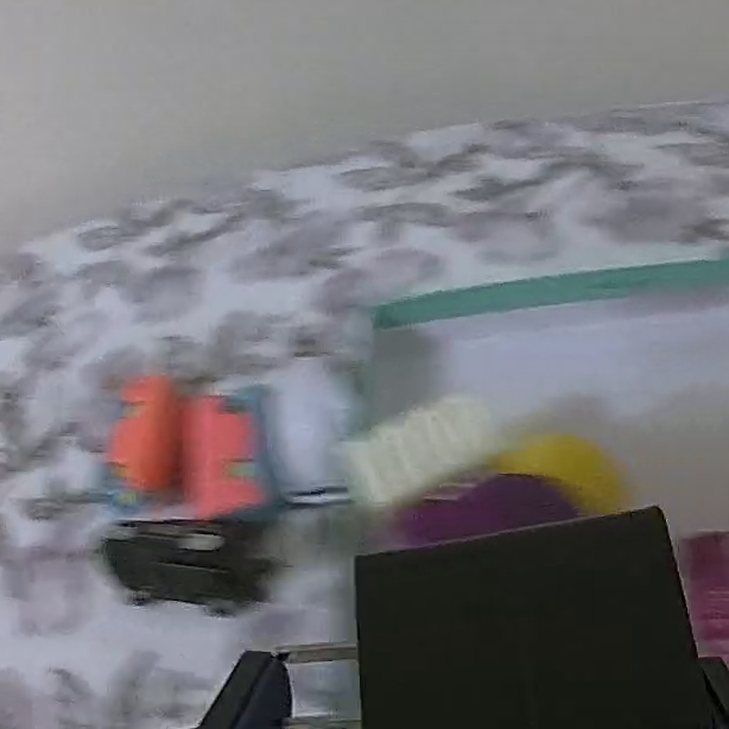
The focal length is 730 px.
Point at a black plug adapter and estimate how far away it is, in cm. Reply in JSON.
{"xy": [527, 658], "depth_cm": 10.1}
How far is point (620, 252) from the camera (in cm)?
36.5
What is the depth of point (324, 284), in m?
0.39
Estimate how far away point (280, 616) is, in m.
0.28
